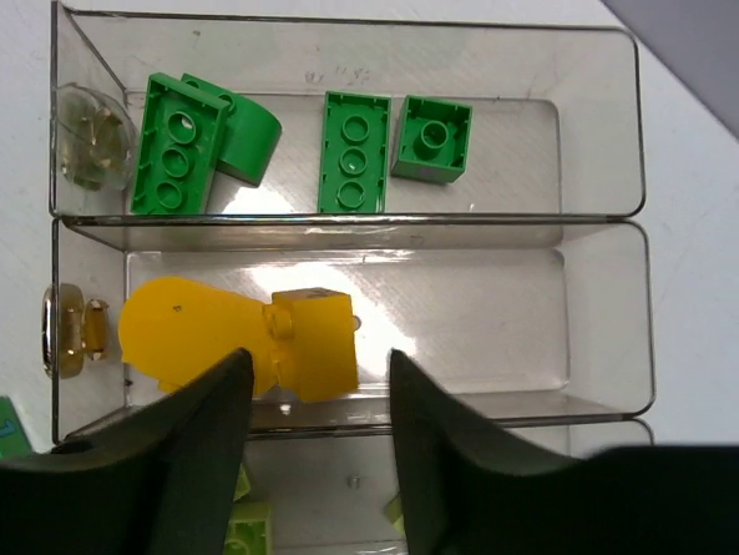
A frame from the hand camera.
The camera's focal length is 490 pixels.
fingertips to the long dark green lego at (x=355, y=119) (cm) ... 14
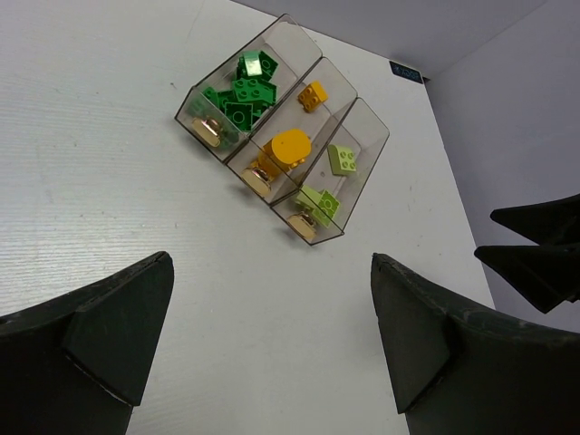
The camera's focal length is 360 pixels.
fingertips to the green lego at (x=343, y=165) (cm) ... 41
